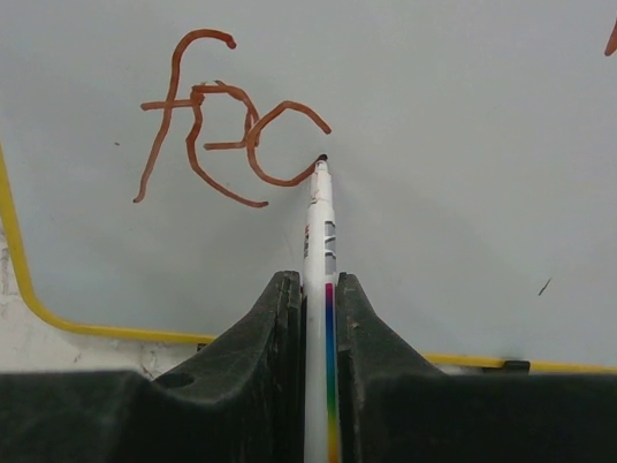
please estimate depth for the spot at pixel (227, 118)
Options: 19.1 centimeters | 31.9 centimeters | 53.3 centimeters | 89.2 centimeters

19.1 centimeters

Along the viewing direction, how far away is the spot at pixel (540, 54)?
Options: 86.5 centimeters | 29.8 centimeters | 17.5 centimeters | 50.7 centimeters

17.5 centimeters

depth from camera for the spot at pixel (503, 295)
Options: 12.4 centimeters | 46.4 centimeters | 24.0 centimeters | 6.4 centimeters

24.0 centimeters

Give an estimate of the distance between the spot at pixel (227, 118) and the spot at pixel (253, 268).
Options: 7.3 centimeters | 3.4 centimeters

7.3 centimeters

